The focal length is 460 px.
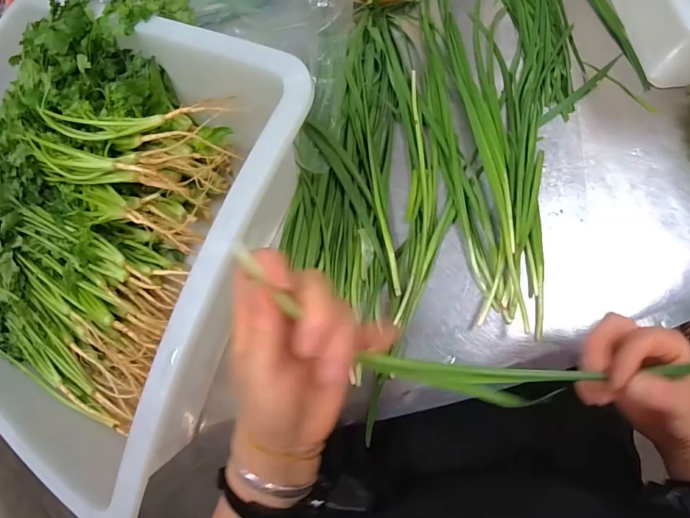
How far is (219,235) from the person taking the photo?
0.282m

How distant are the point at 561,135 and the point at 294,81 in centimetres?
27.5

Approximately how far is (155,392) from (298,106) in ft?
0.685

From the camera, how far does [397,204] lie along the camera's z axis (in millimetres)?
426

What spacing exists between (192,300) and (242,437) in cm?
9.2

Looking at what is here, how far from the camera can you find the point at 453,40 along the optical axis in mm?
435

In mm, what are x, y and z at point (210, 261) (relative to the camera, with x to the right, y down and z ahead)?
(-85, 3, 279)

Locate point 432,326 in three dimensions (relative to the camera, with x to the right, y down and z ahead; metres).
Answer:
(0.075, 0.060, 0.391)

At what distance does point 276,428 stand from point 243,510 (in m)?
0.092

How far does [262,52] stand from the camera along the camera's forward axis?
30.5 centimetres

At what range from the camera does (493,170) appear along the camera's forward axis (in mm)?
387

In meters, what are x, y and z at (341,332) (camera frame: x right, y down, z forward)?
(-0.003, 0.040, 0.246)

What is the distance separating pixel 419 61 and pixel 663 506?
477 mm

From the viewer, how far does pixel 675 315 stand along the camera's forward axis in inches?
13.84

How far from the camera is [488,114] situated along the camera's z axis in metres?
0.410

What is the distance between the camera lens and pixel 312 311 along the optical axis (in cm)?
24.6

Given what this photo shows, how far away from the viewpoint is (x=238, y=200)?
28.5 centimetres

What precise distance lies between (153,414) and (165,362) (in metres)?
0.036
